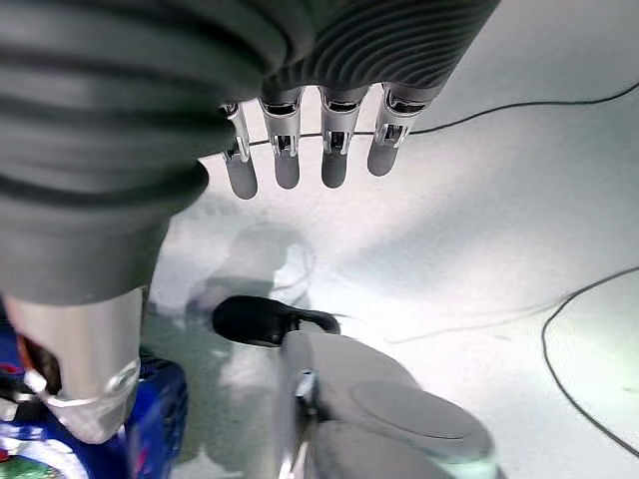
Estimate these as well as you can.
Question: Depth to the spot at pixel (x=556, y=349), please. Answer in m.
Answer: 0.533

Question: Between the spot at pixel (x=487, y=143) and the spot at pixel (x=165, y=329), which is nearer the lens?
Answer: spot at pixel (x=165, y=329)

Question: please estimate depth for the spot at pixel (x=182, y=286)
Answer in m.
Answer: 0.485

